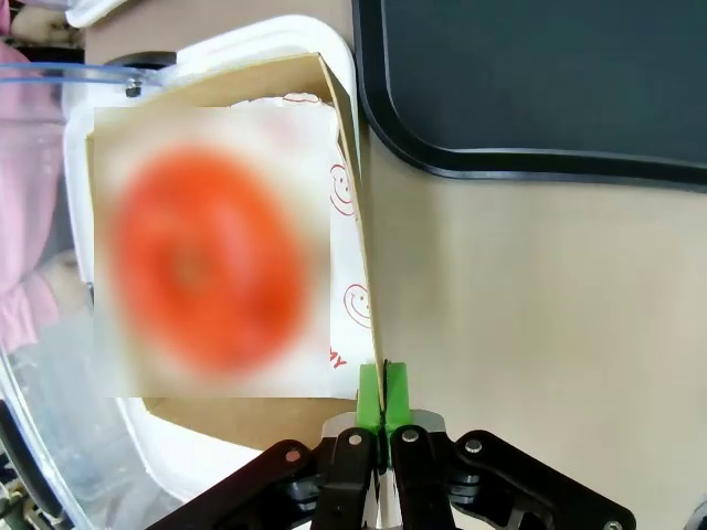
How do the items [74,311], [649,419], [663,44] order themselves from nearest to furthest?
[663,44] → [649,419] → [74,311]

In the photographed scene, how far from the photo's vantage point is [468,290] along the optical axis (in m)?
0.24

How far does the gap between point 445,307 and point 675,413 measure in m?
0.19

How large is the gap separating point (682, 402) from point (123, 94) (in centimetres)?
48.9

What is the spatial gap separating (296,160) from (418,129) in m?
0.09

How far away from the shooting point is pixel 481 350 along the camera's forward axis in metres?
0.25

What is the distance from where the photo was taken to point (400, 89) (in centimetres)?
21.7

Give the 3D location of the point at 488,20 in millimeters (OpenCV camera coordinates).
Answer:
(73, -153, 187)

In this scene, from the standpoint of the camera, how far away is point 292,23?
202 mm

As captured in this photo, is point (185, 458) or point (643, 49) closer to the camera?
point (643, 49)

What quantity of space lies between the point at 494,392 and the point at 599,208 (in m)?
0.14

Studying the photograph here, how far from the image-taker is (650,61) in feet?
0.53

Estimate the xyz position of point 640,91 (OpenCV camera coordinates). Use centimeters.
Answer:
(16.0, -11.2, 17.0)

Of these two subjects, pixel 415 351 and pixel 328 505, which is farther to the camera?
pixel 415 351

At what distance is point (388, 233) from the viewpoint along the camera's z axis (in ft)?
0.82

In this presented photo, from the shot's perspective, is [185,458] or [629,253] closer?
[629,253]

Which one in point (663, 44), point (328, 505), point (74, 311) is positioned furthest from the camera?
point (74, 311)

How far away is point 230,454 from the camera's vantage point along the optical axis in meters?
0.36

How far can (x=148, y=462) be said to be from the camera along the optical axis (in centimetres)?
42.1

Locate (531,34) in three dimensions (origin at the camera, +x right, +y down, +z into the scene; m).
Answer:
(0.097, -0.143, 0.181)

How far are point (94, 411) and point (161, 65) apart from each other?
1.206 ft

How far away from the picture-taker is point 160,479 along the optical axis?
425 millimetres

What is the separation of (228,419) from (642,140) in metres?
0.28
